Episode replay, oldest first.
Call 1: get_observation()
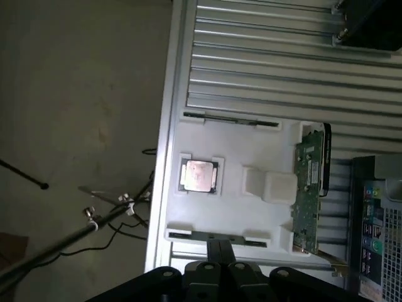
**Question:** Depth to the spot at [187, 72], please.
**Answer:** 381 millimeters

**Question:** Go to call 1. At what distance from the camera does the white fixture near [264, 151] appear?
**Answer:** 365 millimeters

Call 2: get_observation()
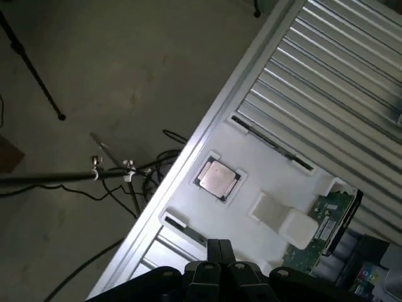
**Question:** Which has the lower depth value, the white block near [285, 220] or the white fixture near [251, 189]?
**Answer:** The white block

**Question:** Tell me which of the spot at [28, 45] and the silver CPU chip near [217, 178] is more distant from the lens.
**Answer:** The spot at [28, 45]

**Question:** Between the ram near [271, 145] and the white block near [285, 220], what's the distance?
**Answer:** 150 millimeters

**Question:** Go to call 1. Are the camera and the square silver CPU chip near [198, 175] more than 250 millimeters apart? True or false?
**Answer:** True

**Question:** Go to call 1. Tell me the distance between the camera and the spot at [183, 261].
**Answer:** 362 millimeters

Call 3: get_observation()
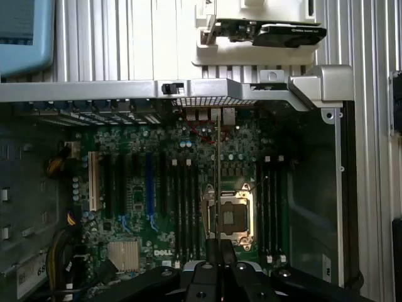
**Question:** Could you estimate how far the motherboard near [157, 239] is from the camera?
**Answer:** 373 millimeters

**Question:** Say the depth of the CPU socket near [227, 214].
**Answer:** 375 millimeters

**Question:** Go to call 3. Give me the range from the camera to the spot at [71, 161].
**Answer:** 365 millimeters

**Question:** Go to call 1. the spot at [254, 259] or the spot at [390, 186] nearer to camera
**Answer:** The spot at [390, 186]

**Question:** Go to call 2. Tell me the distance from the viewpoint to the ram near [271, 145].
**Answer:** 350 millimeters

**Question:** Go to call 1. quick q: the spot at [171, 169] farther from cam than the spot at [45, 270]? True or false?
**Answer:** False

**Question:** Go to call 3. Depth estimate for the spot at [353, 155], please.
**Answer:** 228 millimeters

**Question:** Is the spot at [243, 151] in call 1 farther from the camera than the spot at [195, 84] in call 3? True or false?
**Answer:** True

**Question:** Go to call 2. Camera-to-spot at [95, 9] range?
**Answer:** 1299 millimeters

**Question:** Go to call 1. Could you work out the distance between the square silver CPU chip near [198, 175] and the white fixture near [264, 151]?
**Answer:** 105 millimeters

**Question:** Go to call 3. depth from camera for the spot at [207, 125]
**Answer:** 376 millimeters

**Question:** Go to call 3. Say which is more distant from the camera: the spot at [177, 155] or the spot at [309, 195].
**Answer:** The spot at [177, 155]

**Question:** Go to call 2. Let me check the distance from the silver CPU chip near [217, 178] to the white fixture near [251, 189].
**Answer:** 54 millimeters

